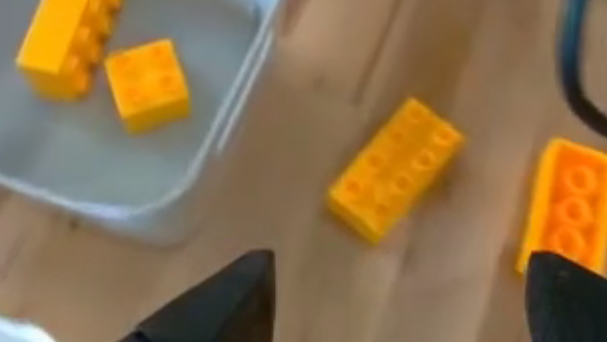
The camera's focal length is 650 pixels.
<question>In standard pixel coordinates, does the yellow block at 394,167 have a larger x-coordinate than the orange block at 570,203?</question>
<answer>no</answer>
<question>For a person standing opposite the camera and facing it, which side of the yellow block at 394,167 is the orange block at 570,203 on from their point of view, left or right?</question>
<answer>left</answer>
